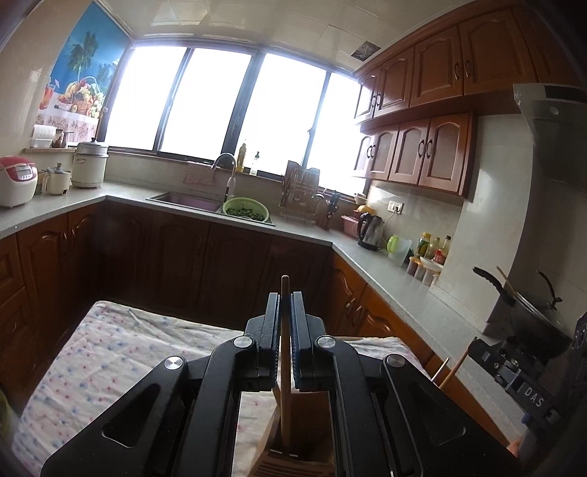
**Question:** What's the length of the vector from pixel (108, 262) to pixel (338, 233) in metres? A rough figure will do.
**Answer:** About 1.7 metres.

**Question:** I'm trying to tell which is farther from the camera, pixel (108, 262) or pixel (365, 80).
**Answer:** Pixel (365, 80).

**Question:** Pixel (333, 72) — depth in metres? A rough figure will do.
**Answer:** About 1.7 metres.

